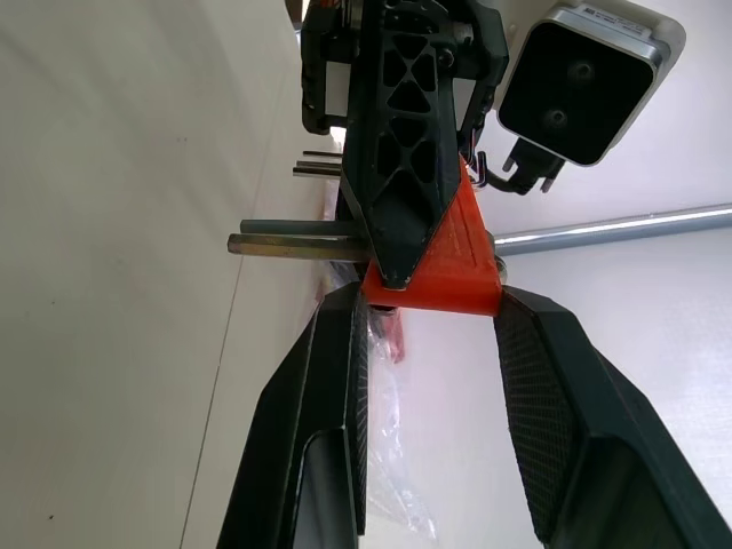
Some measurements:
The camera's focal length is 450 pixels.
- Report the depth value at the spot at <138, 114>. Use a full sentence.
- The spot at <138, 114> has a depth from the camera of 27.5 centimeters.
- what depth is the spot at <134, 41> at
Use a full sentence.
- From where the picture was taken, the spot at <134, 41> is about 28.2 centimeters away.
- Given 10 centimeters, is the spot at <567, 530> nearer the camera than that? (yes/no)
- yes
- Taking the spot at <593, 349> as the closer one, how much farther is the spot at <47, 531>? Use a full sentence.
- Along the viewing axis, the spot at <47, 531> lies beyond the spot at <593, 349> by 10.3 centimeters.
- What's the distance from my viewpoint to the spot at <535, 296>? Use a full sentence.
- The spot at <535, 296> has a depth from the camera of 8.7 centimeters.
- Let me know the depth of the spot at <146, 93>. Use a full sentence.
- The distance between the lens and the spot at <146, 93> is 28.7 centimeters.
